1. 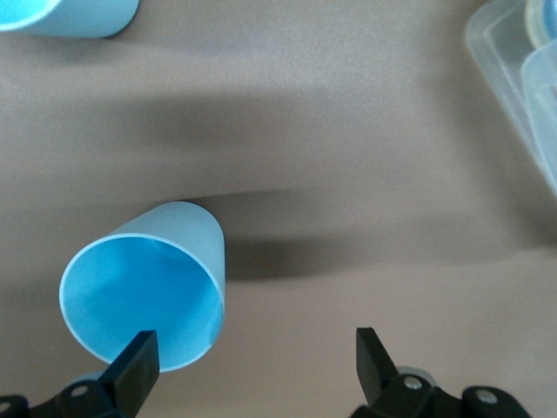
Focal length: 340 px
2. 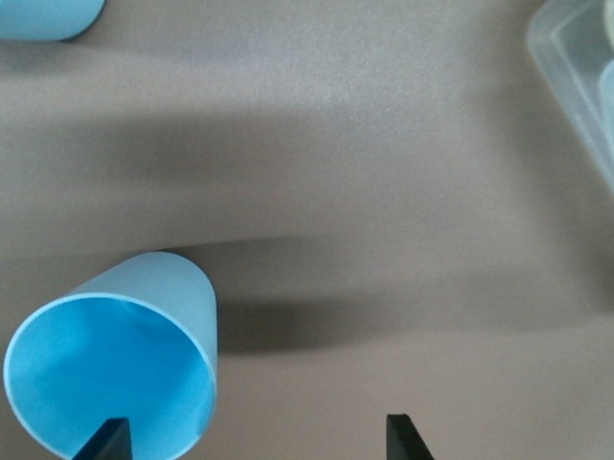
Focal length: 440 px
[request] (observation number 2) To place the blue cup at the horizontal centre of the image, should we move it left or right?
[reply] right
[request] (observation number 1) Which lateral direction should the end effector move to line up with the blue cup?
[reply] left
